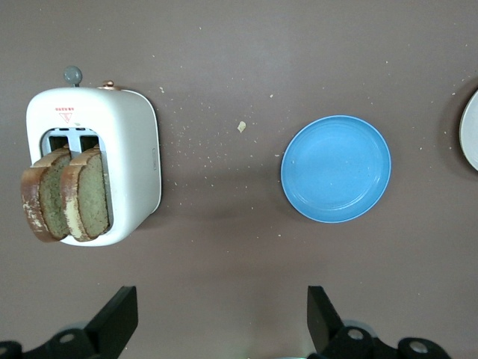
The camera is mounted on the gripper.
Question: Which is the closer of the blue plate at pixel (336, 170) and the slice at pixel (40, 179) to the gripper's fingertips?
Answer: slice

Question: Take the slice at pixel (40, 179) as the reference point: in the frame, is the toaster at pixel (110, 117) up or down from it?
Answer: up

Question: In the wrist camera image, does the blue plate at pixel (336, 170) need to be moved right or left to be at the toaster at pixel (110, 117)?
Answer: left

